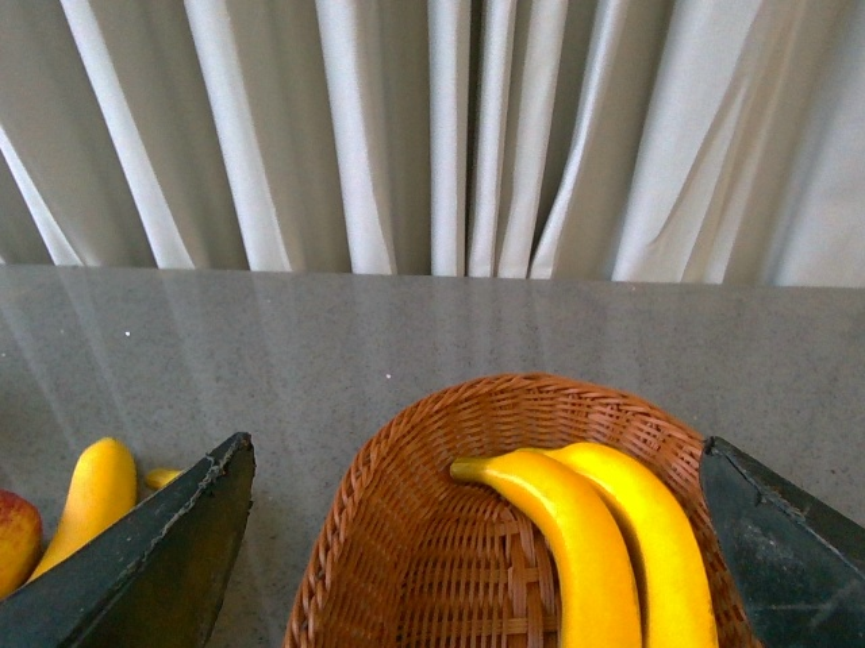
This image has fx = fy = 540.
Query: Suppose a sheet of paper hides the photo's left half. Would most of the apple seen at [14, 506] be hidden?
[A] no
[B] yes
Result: [B] yes
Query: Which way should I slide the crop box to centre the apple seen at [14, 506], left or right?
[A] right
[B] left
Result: [B] left
